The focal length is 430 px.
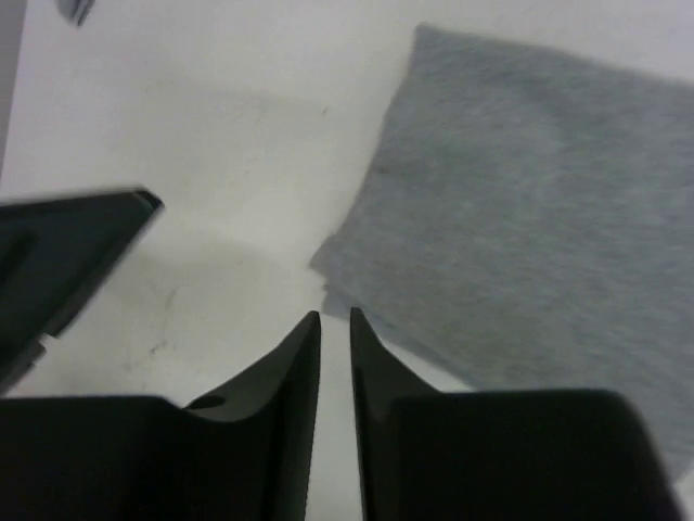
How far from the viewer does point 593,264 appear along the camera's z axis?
216mm

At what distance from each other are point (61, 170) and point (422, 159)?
0.367 metres

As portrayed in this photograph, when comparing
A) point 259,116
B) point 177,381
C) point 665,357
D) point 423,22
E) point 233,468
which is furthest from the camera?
point 177,381

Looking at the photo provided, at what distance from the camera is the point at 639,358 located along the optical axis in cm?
20.7

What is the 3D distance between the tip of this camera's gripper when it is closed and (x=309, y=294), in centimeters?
15.6

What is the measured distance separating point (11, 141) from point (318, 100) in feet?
1.245

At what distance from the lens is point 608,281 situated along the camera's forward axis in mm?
212

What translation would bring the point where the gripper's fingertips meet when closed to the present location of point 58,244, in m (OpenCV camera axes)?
(-0.092, -0.026, -0.009)

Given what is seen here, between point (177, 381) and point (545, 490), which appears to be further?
point (177, 381)

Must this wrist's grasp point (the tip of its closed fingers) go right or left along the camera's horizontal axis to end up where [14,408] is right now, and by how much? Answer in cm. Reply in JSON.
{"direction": "left", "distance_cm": 2.2}

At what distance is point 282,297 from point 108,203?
0.176 m

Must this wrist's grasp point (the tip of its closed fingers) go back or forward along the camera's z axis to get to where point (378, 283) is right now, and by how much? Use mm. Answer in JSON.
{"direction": "forward", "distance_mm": 131}

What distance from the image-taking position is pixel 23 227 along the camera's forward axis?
0.137m

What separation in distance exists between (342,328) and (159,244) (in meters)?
0.183

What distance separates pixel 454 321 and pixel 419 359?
33mm

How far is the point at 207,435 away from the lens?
51 mm

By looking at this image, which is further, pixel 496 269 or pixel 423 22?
pixel 423 22

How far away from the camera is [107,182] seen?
0.391 meters

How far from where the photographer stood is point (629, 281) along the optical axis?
8.22 inches

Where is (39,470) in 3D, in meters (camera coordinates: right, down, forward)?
(-0.023, 0.015, 0.031)

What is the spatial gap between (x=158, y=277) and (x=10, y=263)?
0.235 metres

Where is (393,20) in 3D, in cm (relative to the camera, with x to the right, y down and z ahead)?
(2.9, -15.9, 27.6)

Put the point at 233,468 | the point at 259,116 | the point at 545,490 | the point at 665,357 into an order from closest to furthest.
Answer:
the point at 545,490 → the point at 233,468 → the point at 665,357 → the point at 259,116

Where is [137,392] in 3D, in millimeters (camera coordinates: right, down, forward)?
(-188, 114, 376)

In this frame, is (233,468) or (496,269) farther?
(496,269)

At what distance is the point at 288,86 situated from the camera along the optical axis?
30.9cm

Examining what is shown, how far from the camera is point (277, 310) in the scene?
31.4cm
